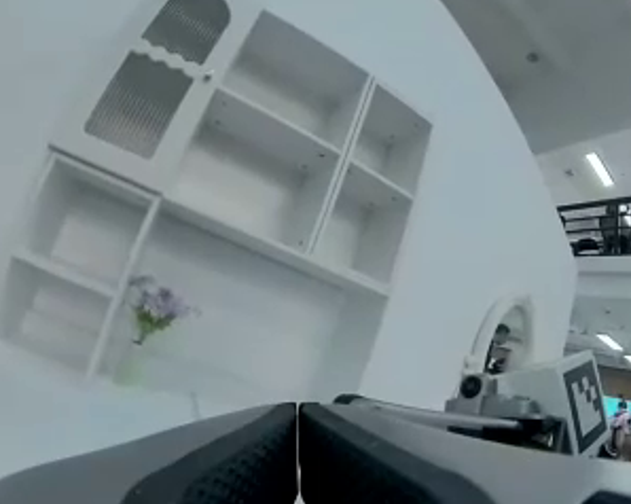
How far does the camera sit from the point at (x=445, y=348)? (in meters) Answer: 1.452 m.
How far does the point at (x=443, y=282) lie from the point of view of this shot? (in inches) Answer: 57.1 in.
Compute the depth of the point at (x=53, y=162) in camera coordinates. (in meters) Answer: 0.605 m.
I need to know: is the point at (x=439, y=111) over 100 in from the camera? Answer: No.
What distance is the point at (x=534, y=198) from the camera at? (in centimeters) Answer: 189.5 cm.
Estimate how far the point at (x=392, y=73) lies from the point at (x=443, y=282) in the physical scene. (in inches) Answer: 39.8 in.
